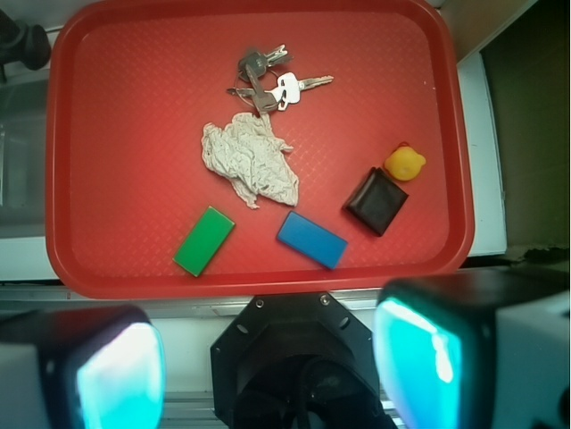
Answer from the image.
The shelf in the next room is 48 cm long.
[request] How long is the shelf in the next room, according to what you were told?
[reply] The shelf in the next room is 48 cm long.
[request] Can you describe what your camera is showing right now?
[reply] My camera is looking down past my gripper at a red tray holding keys, a crumpled whitish cloth, a few coloured blocks and a small yellow toy.
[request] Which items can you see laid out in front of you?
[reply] I can see some keys, a crumpled pale cloth, a green block, a blue block, a dark block and a small yellow toy.
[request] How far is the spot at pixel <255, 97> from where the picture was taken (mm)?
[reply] 290
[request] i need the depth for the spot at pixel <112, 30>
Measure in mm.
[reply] 295
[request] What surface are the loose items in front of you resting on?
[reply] They are resting on a red tray with a raised rim.
